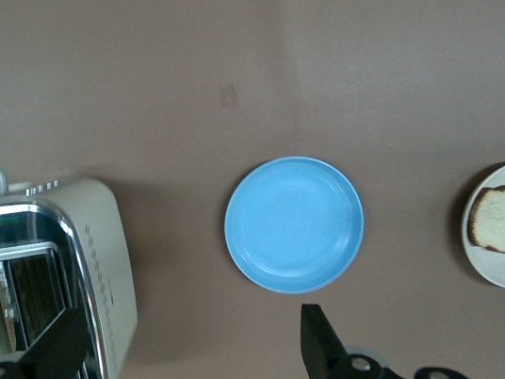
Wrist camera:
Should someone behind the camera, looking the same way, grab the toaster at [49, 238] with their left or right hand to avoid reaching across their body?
left
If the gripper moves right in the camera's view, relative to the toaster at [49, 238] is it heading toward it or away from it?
away from it
